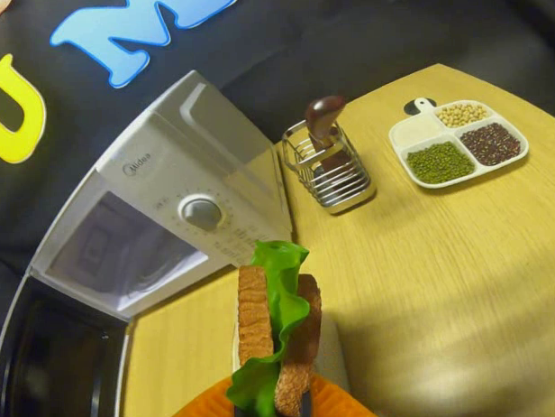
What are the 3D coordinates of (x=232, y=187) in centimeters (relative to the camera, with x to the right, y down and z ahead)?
(-4.4, -2.5, 28.7)

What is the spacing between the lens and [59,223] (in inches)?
12.06

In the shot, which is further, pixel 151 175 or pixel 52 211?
pixel 52 211

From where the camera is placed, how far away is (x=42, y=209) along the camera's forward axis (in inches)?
24.89

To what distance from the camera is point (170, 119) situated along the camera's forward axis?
0.809 feet

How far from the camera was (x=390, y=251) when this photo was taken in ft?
0.91

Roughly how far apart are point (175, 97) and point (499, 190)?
36.4cm

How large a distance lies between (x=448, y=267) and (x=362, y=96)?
1.474 ft

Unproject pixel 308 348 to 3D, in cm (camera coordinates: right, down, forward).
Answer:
(1.4, 6.8, 11.0)

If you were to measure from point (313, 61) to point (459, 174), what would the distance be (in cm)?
38.5

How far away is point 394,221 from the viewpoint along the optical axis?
298 mm

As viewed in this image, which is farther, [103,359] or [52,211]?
[52,211]

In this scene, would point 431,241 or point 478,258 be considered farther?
point 431,241

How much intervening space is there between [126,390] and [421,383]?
1.611ft

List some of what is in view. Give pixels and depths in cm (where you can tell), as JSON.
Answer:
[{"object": "white microwave", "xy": [194, 184], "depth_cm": 27.5}, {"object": "wire rack", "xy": [331, 171]}, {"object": "wooden table", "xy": [500, 283], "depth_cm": 18.0}]

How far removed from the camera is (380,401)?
0.17 metres

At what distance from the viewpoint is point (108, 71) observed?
474 millimetres

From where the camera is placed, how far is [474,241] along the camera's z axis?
0.22 m
